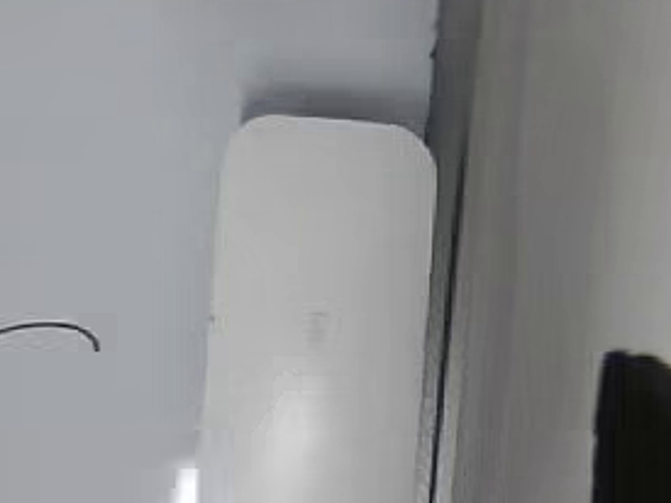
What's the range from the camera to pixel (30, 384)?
I'd estimate 0.367 m.
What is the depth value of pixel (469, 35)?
Roughly 0.362 m from the viewpoint.
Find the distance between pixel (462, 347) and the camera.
About 0.368 m from the camera.
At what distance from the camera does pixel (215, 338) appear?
Close to 0.366 m.
